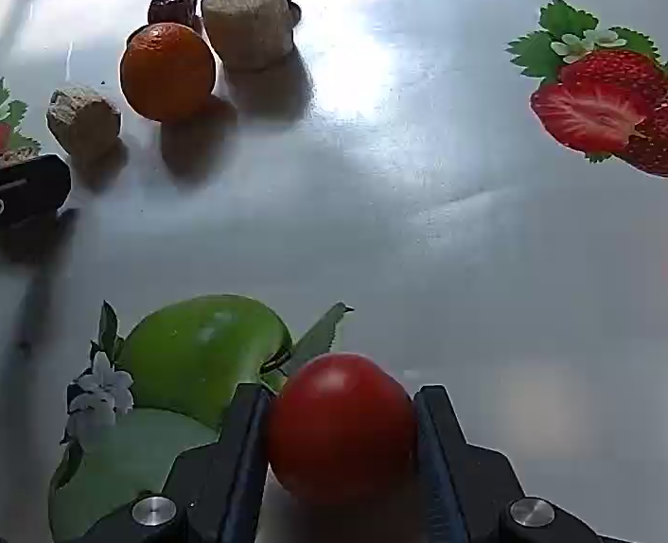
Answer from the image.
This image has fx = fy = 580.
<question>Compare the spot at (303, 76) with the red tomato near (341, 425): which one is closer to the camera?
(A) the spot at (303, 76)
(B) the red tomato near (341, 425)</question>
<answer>(B)</answer>
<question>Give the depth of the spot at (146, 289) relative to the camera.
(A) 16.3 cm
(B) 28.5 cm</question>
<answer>(A)</answer>
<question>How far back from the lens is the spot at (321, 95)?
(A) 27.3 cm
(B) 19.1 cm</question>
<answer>(B)</answer>
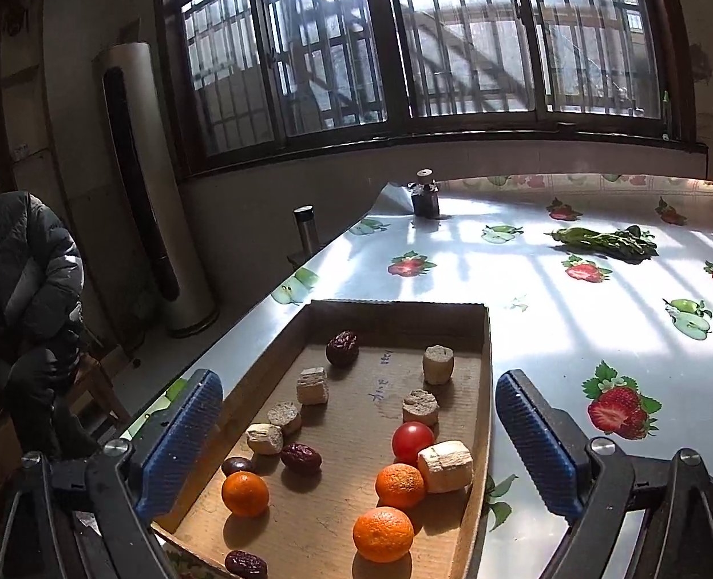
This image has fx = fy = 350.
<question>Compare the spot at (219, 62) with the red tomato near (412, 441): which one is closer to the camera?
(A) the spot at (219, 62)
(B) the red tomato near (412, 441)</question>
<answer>(B)</answer>
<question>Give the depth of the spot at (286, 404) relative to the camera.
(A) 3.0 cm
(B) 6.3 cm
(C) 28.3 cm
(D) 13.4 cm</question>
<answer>(C)</answer>
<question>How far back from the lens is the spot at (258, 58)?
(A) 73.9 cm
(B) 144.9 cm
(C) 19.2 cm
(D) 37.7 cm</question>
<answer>(B)</answer>
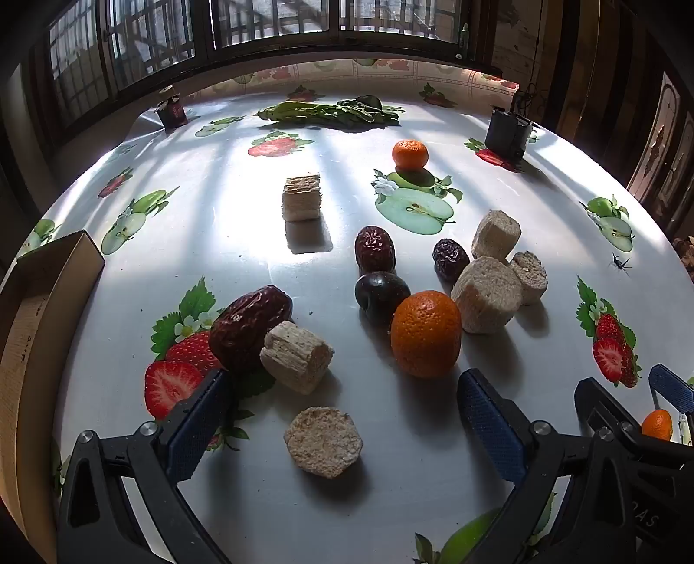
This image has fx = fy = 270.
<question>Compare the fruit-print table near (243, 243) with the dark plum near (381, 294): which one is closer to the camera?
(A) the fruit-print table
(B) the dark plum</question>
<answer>(B)</answer>
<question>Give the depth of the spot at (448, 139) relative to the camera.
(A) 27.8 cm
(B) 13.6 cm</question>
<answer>(A)</answer>
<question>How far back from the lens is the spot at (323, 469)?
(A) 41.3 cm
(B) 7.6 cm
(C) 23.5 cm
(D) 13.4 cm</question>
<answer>(B)</answer>
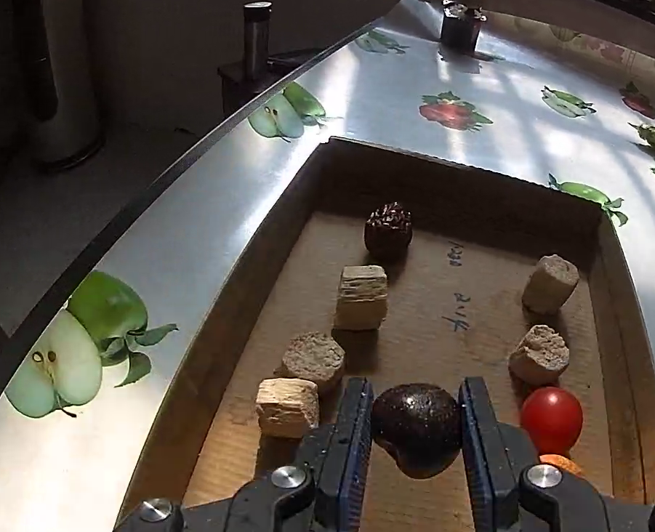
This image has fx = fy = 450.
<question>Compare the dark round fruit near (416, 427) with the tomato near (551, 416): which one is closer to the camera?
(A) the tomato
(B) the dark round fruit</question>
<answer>(B)</answer>
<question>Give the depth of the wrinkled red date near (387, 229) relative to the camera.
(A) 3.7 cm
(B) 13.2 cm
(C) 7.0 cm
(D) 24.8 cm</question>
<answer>(D)</answer>
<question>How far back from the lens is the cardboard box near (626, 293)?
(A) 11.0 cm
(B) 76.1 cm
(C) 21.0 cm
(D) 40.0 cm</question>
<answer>(C)</answer>
